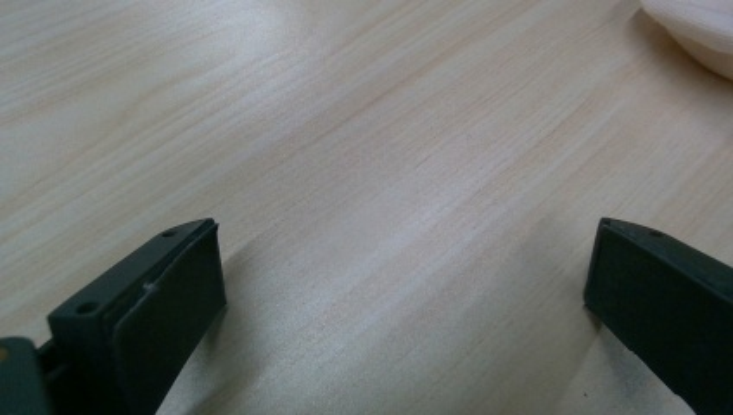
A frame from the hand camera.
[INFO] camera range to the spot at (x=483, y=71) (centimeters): 13.7
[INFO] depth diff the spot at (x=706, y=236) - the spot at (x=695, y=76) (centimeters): -2.9
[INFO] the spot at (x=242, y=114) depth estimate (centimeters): 12.9
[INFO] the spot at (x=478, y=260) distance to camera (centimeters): 10.9
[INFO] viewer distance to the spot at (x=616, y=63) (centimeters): 14.2
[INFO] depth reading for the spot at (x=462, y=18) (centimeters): 15.0
